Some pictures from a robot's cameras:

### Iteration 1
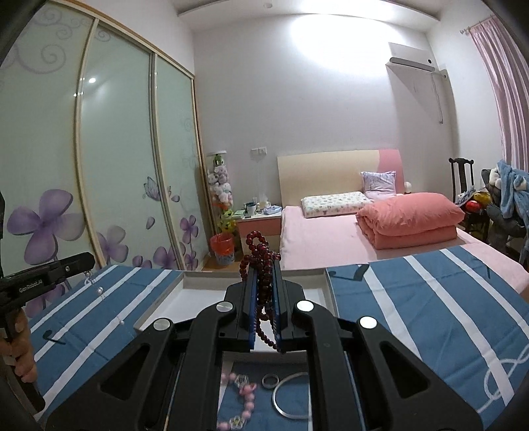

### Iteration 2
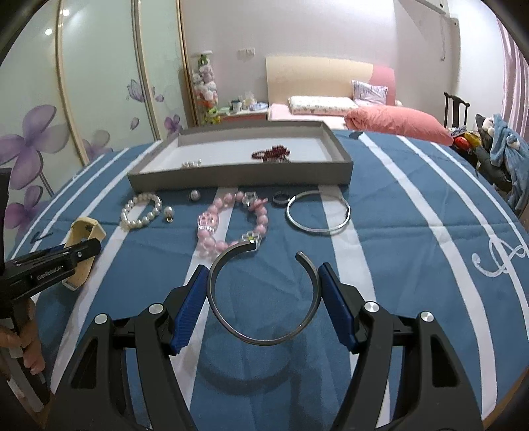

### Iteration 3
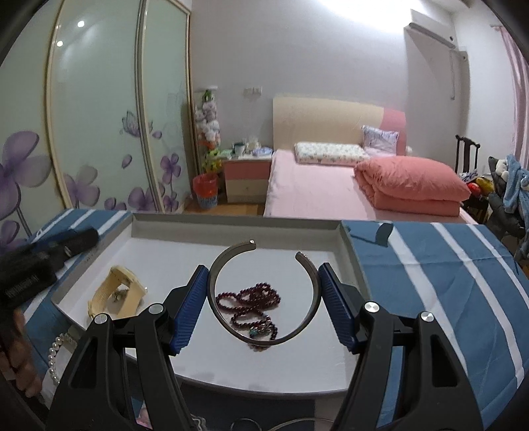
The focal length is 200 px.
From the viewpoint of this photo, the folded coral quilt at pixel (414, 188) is three feet away.
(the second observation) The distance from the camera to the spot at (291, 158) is one foot.
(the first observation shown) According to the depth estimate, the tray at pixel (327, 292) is one foot from the camera.
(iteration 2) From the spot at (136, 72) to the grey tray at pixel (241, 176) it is five feet.
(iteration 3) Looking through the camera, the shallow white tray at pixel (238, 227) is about one foot away.
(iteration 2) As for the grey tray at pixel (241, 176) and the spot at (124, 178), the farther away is the spot at (124, 178).
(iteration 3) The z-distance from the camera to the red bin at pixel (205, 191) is six feet.
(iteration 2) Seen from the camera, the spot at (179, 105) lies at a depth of six feet.
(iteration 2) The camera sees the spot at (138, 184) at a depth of one foot.
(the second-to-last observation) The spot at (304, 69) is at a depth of six feet.
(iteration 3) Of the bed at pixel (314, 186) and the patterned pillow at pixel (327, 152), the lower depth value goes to the bed.
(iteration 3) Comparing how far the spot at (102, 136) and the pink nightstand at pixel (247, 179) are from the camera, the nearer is the spot at (102, 136).
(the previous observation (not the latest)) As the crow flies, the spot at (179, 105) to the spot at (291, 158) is six feet.
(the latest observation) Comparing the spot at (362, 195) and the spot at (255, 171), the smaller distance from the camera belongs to the spot at (362, 195).
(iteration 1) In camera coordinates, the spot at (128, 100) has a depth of three feet.
